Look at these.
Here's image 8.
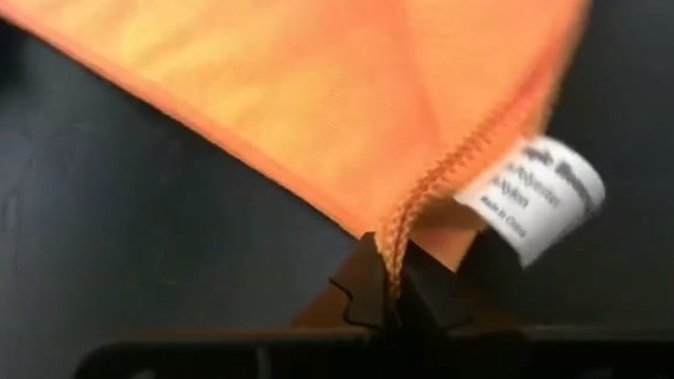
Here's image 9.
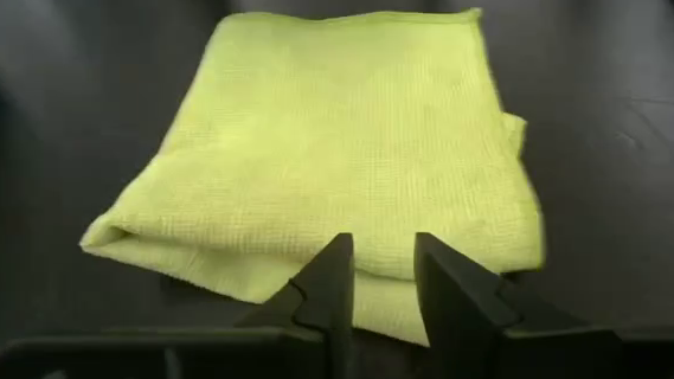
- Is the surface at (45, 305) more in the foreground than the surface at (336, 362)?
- No
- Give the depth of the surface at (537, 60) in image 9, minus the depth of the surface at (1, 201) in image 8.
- 2.1 inches
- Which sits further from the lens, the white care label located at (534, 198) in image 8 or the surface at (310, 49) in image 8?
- The surface at (310, 49) in image 8
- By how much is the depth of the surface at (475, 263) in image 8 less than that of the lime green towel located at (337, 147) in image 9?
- 2.8 inches
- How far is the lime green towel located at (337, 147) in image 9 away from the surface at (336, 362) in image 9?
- 5.4 inches
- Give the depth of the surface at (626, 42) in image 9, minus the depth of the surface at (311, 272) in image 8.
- 3.6 inches
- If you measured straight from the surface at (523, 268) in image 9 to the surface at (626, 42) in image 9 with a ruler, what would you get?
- 7.0 inches
